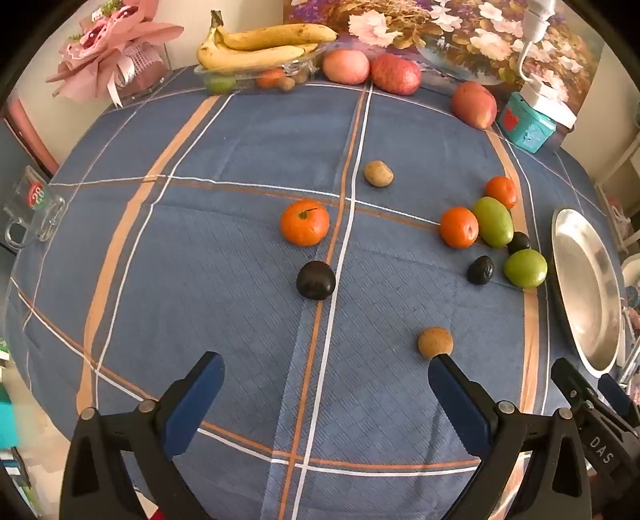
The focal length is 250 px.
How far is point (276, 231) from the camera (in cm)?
20.1
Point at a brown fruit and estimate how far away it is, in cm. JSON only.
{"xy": [435, 342], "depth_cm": 16.0}
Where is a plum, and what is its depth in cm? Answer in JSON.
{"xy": [315, 280], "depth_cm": 17.0}
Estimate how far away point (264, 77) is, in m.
0.255
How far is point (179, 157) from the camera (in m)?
0.232
